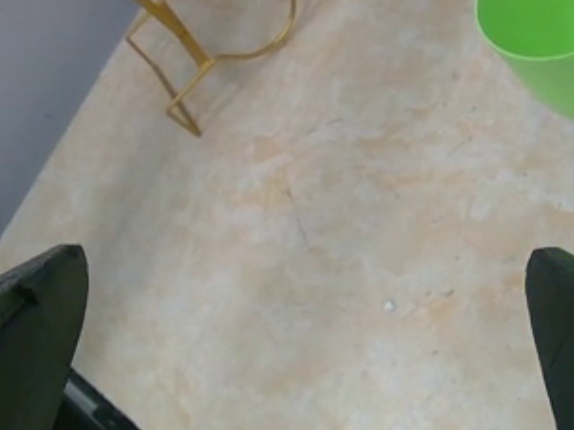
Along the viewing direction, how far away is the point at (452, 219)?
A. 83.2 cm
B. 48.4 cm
B

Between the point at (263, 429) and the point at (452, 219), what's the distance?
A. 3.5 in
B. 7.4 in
B

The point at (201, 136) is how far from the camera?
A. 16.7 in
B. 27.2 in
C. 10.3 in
B

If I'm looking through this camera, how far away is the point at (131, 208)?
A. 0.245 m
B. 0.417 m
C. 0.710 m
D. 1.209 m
C

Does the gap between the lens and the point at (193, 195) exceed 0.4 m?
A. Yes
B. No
A

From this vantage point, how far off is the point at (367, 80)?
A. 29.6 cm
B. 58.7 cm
B

